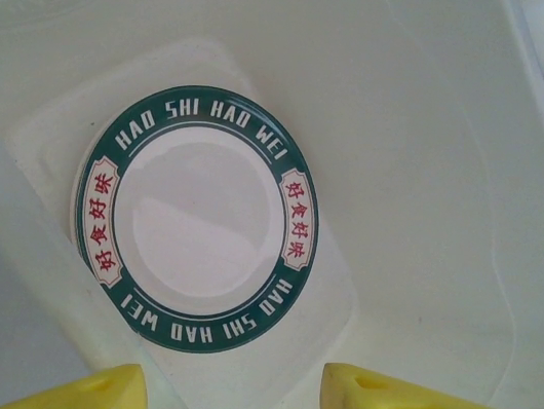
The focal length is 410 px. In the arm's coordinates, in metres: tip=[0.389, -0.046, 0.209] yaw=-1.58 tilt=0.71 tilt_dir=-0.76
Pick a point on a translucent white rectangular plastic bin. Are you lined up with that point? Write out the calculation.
Translucent white rectangular plastic bin: at (409, 95)
Going straight down, the gripper lands at: (83, 303)
Offset right in the picture ≈ 0.155 m
Offset up in the picture ≈ 0.120 m
Picture right, in the arm's axes = (cos(yaw), sin(yaw)) = (cos(-1.58), sin(-1.58)) = (-0.009, -1.000)
Picture up, in the arm's axes = (-sin(yaw), cos(yaw)) = (1.000, -0.009)
Move = offset right × picture right + offset up × picture up = 0.155 × (-0.009, -1.000) + 0.120 × (1.000, -0.009) = (0.119, -0.156) m
New position = tip + move = (0.389, -0.046) + (0.119, -0.156) = (0.508, -0.202) m
Distance to move = √(0.119² + (-0.156)²) = 0.196 m
Lined up (within 0.02 m)? 0.196 ≥ 0.02, so no
